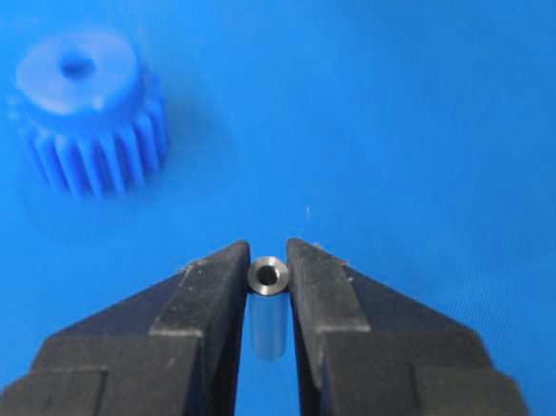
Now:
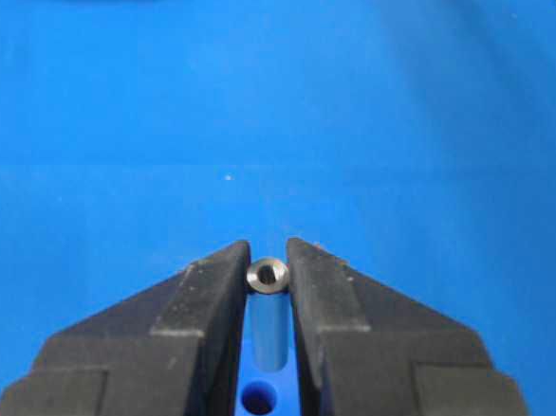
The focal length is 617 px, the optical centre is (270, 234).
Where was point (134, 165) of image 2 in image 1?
out of view
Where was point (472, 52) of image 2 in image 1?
out of view
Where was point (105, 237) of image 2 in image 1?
out of view
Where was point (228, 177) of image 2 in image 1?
out of view
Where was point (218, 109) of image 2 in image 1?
out of view
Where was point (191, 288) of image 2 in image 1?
on the gripper
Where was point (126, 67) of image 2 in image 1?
out of view
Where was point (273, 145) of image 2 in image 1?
out of view
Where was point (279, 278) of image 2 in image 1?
moved
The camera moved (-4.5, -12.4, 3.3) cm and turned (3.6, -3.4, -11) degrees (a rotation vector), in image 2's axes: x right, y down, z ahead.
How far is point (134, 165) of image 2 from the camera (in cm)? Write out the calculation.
In image 1: out of view, so can't triangulate
Depth: about 35.2 cm
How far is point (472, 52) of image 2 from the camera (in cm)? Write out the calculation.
In image 1: out of view, so can't triangulate
Depth: about 45.7 cm
